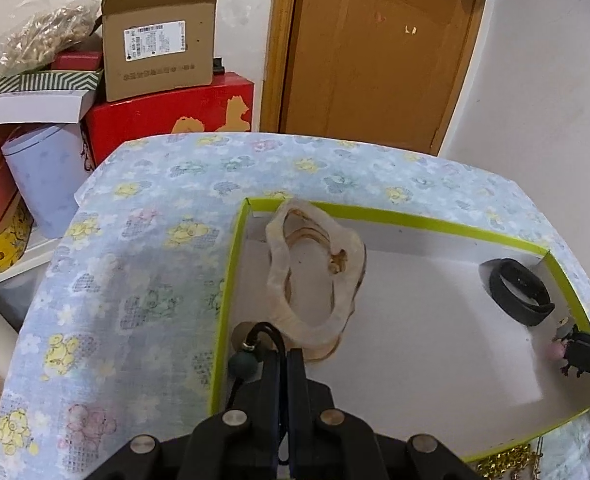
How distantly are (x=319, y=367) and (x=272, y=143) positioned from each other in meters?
0.253

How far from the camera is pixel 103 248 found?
0.583 ft

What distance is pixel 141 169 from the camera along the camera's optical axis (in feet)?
0.847

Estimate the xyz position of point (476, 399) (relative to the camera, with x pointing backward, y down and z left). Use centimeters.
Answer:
(-13.0, 8.6, -10.6)

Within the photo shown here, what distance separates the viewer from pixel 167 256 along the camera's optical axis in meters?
0.181

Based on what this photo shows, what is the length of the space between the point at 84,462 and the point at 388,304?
18.7cm

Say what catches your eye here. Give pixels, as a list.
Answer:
- black cord (278, 339)

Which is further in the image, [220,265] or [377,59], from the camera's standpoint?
[377,59]

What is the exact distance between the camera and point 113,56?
44.6cm

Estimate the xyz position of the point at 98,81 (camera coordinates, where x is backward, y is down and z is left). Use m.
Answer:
(-0.430, -0.327, 0.373)

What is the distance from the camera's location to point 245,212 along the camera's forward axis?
0.176 metres

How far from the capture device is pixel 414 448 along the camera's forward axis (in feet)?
0.189

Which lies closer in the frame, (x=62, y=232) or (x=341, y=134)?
(x=62, y=232)

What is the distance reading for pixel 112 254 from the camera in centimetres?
17.5

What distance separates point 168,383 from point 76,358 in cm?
5.7

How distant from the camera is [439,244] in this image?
20.8cm

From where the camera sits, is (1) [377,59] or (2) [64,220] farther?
(1) [377,59]

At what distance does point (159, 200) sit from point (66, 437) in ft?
0.606
